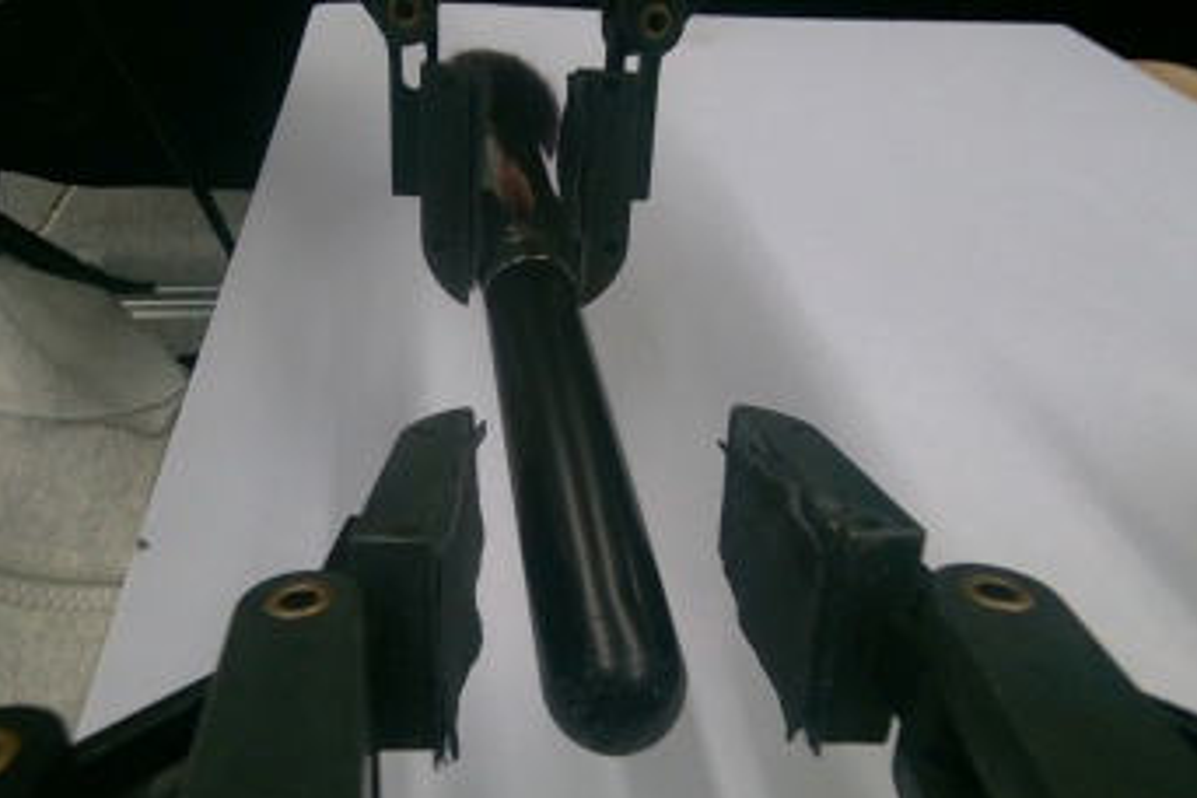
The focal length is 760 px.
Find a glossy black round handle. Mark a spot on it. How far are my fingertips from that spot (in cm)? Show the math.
Where the fingertips would meet: pixel (597, 464), depth ≈ 11.2 cm
Glossy black round handle: pixel (614, 673), depth ≈ 7.6 cm
Forward = object depth − fingertip depth = 7.6 − 11.2 = -3.6 cm
Right of the fingertips ≈ -0.1 cm
Down from the fingertips ≈ 1.9 cm
Straight-line distance = √(forward² + right² + down²) = √((-3.6)² + (-0.1)² + 1.9²) = 4.1 cm
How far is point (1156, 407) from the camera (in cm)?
23.5
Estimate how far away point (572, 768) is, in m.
0.146
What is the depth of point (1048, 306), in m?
0.272
